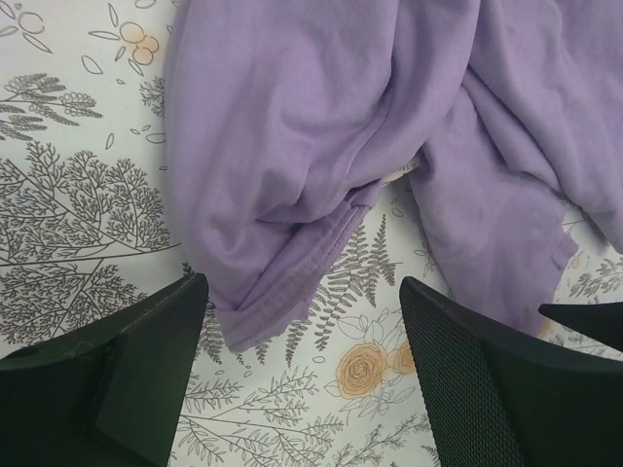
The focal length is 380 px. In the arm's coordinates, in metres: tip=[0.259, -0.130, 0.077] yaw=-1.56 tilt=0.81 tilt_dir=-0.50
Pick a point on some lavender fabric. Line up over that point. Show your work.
Lavender fabric: pixel (302, 99)
Spot straight below the gripper: (264, 260)
Error right in the picture ≈ 0.012 m
Error up in the picture ≈ 0.073 m
Picture right, in the arm's axes = (cos(yaw), sin(yaw)) = (cos(-1.56), sin(-1.56)) = (0.011, -1.000)
Picture up, in the arm's axes = (-sin(yaw), cos(yaw)) = (1.000, 0.011)
Move = error right · picture right + error up · picture up = 0.012 · (0.011, -1.000) + 0.073 · (1.000, 0.011) = (0.073, -0.011) m
Goal = tip + move = (0.259, -0.130) + (0.073, -0.011) = (0.332, -0.141) m
Distance to move = √(0.073² + (-0.011)²) = 0.074 m
Lined up before moving (within 0.02 m)? 0.074 ≥ 0.02, so no
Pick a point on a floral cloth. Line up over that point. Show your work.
Floral cloth: pixel (325, 396)
Spot straight below the gripper: (264, 260)
Error right in the picture ≈ 0.050 m
Error up in the picture ≈ -0.103 m
Picture right, in the arm's axes = (cos(yaw), sin(yaw)) = (cos(-1.56), sin(-1.56)) = (0.011, -1.000)
Picture up, in the arm's axes = (-sin(yaw), cos(yaw)) = (1.000, 0.011)
Move = error right · picture right + error up · picture up = 0.050 · (0.011, -1.000) + (-0.103) · (1.000, 0.011) = (-0.102, -0.051) m
Goal = tip + move = (0.259, -0.130) + (-0.102, -0.051) = (0.157, -0.181) m
Distance to move = √((-0.102)² + (-0.051)²) = 0.114 m
Lined up before moving (within 0.02 m)? 0.114 ≥ 0.02, so no
